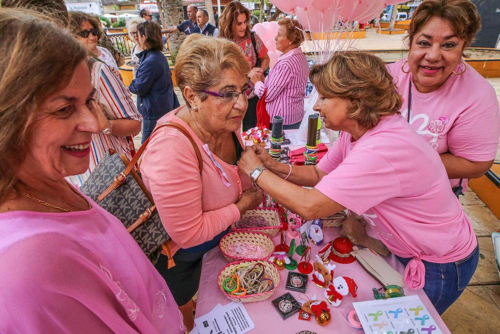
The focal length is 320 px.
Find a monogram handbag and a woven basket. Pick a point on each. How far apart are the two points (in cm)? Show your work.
Monogram handbag: at (132, 197), depth ≈ 103.6 cm
Woven basket: at (250, 297), depth ≈ 97.4 cm
Difference across the image ≈ 48.5 cm
Depth difference = 103.6 - 97.4 = 6.2 cm
Straight-line distance = √(difference across the image² + depth difference²) = √(48.5² + 6.2²) = 48.9 cm
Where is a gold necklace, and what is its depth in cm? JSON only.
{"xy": [49, 204], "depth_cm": 65.6}
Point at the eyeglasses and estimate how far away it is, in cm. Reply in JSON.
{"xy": [231, 94], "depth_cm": 106.4}
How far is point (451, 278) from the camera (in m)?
1.073
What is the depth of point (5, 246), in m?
0.537
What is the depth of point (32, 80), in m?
0.552
